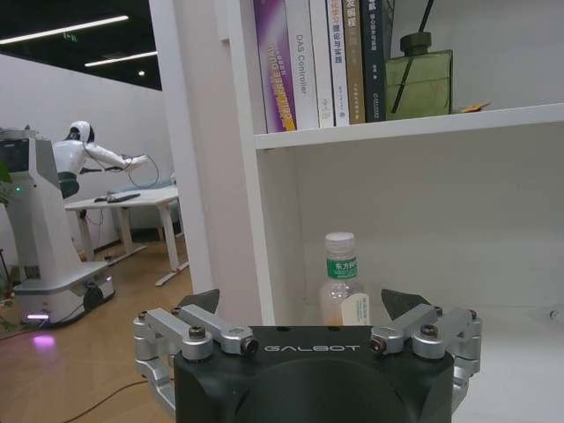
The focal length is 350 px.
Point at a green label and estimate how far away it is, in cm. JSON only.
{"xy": [339, 269], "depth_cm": 46.4}
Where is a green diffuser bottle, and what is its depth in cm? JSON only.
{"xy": [418, 77], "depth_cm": 48.1}
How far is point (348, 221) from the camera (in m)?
0.672
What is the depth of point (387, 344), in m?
0.133
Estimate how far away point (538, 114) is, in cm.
35.7
